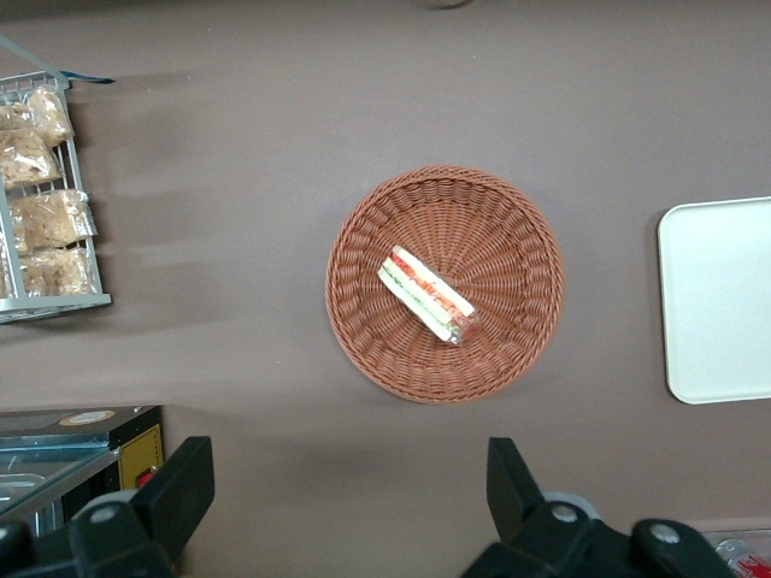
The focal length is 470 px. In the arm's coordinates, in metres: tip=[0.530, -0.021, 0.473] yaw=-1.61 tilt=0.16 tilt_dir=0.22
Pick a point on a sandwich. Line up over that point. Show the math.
Sandwich: pixel (424, 295)
Spot straight below the gripper: (393, 330)
Offset right in the image ~ 0.040 m
Offset up in the image ~ 0.048 m
Image right, in the arm's axes = (cos(yaw), sin(yaw)) = (cos(-1.61), sin(-1.61)) = (-0.039, -0.999)
Image up, in the arm's axes = (-sin(yaw), cos(yaw)) = (0.999, -0.039)
Move = offset right * image right + offset up * image up = 0.040 * (-0.039, -0.999) + 0.048 * (0.999, -0.039) = (0.046, -0.042) m
Target = tip + move = (0.530, -0.021) + (0.046, -0.042) = (0.576, -0.063) m
Distance to move = sqrt(0.046**2 + (-0.042)**2) = 0.062 m
Lined up already (within 0.02 m)? 0.062 >= 0.02, so no
